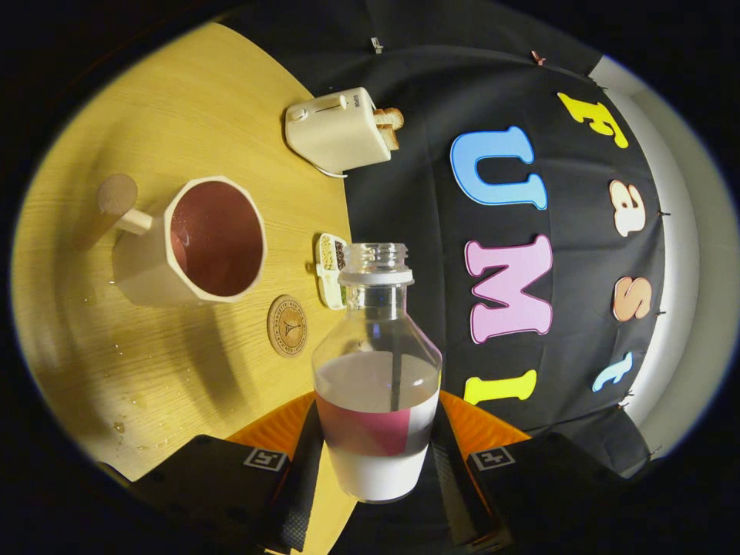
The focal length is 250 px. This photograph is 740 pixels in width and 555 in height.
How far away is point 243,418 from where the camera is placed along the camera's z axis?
0.182 meters

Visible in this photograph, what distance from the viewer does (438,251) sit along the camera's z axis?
715mm

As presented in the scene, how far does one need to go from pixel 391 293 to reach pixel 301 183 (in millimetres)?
448

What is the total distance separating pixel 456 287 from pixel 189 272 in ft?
2.258

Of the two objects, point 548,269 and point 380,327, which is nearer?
point 380,327

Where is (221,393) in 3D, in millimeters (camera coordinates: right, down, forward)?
(-134, 115, 173)

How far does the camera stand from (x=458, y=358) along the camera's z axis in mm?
750

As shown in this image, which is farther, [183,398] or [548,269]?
[548,269]

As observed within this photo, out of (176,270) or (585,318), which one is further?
(585,318)

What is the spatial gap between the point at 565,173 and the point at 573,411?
3.665ft

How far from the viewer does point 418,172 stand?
0.690 m

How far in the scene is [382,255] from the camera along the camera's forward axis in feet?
0.319

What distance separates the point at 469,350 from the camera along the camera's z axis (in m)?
0.738

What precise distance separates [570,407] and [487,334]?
65.6cm

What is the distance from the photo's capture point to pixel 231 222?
14.5 centimetres

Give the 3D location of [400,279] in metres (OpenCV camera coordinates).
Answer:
(0.012, 0.001, 0.097)

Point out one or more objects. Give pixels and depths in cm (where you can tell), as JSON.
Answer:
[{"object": "cup", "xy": [206, 240], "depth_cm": 15.2}, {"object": "round coaster", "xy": [287, 325], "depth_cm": 29.2}, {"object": "cream toaster", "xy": [338, 129], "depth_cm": 35.3}, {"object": "bottle", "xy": [376, 371], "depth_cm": 9.1}, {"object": "wooden table", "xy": [137, 371]}]

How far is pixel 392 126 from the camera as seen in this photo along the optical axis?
43.0cm
